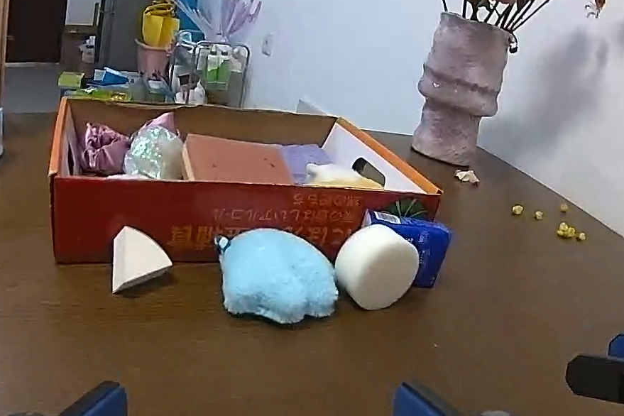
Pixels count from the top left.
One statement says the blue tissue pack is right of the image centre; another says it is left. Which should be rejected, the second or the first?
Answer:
the second
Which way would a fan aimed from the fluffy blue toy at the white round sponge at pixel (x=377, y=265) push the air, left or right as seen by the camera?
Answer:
right
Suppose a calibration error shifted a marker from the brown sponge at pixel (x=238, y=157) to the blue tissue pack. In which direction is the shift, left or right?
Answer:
right
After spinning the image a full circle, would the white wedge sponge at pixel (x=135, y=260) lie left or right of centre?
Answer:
left
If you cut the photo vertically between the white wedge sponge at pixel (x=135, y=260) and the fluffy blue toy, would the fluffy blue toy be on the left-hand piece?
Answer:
no
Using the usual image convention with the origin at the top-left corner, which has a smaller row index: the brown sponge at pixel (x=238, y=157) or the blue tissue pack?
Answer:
the brown sponge
